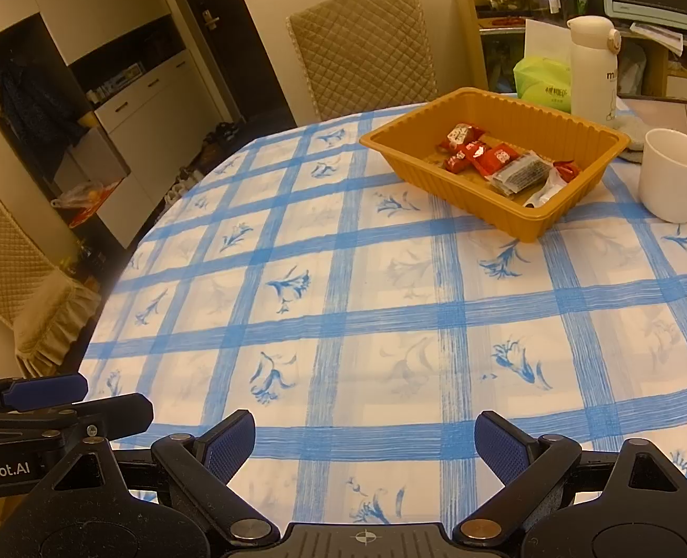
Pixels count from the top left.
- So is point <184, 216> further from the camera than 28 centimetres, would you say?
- yes
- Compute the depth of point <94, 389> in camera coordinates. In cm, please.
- That's 42.5 centimetres.
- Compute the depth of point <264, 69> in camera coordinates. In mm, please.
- It's about 2907 millimetres away.
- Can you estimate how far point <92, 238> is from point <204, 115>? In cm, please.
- 142.7 centimetres or so.
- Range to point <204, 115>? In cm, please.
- Close to 289.1 centimetres.
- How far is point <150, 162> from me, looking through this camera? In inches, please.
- Its depth is about 91.5 inches.
